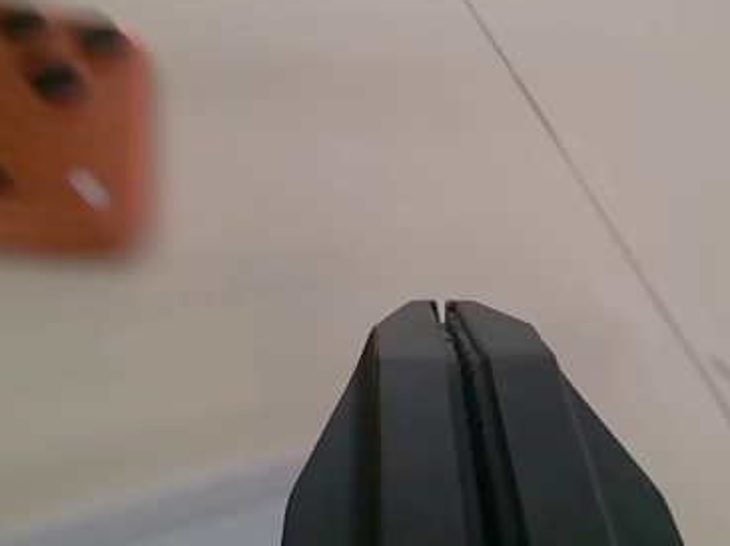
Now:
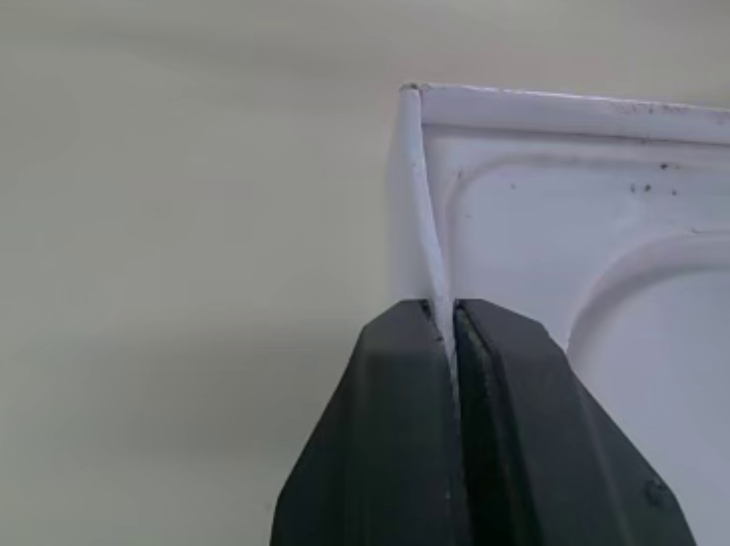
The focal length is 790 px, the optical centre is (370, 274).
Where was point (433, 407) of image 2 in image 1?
on the gripper
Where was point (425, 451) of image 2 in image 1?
on the gripper
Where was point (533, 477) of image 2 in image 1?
on the gripper
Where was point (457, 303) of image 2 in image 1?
on the gripper
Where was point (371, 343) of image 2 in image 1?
on the gripper
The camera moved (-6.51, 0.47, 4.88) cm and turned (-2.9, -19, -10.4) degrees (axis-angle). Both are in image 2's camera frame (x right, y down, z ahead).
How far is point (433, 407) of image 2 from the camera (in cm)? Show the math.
In image 1: it moves with the camera, so can't triangulate
Depth by eye ≈ 7.1 cm
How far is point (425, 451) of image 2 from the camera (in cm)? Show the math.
In image 1: it moves with the camera, so can't triangulate
Depth by eye ≈ 6.6 cm
